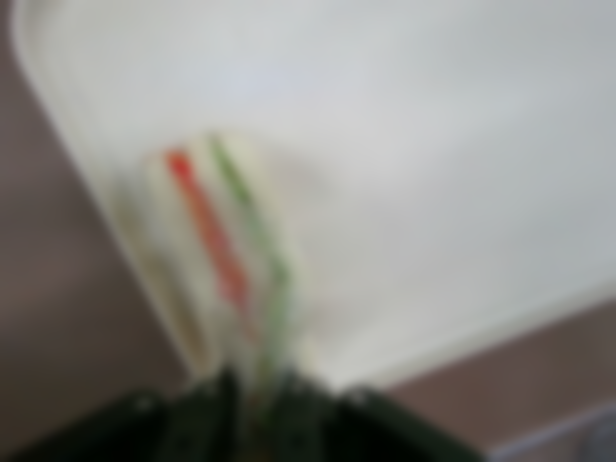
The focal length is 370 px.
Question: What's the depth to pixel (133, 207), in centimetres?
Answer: 19.3

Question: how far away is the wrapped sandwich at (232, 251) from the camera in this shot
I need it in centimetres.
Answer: 14.8

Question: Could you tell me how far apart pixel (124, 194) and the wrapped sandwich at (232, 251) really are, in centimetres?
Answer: 8.1

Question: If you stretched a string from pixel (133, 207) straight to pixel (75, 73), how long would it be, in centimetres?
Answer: 6.6

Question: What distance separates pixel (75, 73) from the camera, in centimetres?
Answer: 17.1

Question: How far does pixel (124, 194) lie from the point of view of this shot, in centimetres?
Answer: 19.0

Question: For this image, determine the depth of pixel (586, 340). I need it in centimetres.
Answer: 28.1

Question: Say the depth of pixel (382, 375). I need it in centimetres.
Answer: 25.2

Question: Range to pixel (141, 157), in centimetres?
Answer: 18.7

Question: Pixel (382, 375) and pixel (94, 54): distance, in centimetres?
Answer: 24.5

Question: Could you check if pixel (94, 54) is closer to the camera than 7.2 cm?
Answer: No

